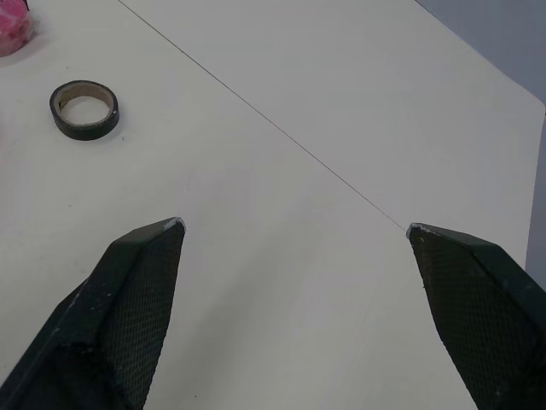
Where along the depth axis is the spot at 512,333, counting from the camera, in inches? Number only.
2.4
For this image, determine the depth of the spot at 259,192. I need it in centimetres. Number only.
24.9
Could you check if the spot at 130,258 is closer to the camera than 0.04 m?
No
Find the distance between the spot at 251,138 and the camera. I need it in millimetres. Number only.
269
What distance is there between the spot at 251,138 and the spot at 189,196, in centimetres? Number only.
7.5
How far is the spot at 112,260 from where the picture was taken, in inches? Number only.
2.7
